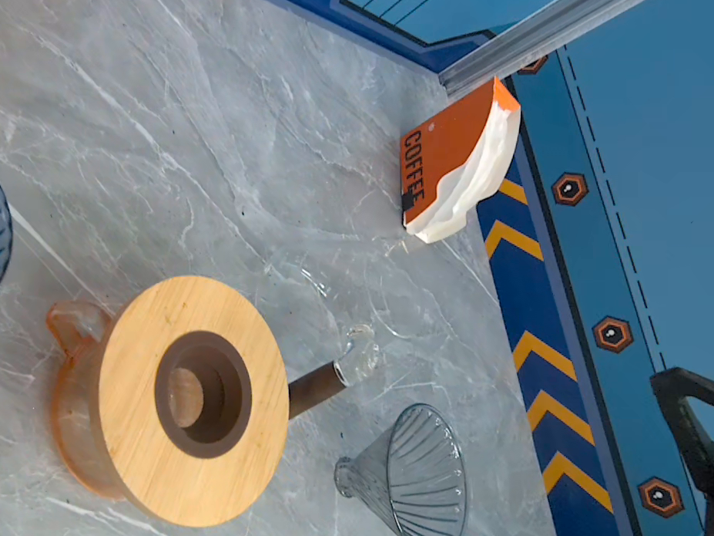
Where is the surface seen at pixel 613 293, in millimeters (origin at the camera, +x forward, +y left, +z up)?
(809, -330, -34)

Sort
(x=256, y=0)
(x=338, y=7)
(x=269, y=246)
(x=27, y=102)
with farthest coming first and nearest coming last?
1. (x=338, y=7)
2. (x=256, y=0)
3. (x=269, y=246)
4. (x=27, y=102)

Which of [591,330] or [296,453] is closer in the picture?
[296,453]

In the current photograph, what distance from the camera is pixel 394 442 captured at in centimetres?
44.1

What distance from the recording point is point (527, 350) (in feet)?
2.852

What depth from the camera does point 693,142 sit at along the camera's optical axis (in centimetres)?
76.5

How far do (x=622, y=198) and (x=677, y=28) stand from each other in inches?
7.94

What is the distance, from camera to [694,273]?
2.496 ft

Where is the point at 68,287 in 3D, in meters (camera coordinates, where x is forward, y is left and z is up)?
(0.309, 0.191, -0.012)

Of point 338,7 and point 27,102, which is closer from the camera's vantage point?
point 27,102

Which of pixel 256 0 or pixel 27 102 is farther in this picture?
pixel 256 0

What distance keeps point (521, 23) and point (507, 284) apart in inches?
14.25

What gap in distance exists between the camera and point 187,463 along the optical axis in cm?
24.1

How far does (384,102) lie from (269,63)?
20.9cm

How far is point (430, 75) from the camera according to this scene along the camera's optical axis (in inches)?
35.00

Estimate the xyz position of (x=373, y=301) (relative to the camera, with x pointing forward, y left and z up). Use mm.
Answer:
(577, -12, -34)

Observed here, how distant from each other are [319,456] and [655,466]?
0.522m

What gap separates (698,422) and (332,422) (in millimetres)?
260

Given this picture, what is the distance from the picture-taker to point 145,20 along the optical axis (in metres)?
0.420

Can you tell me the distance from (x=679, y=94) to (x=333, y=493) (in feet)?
2.114

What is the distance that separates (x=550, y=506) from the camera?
2.766ft

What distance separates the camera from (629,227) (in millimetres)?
799

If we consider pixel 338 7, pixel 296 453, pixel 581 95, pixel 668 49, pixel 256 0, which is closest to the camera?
pixel 296 453
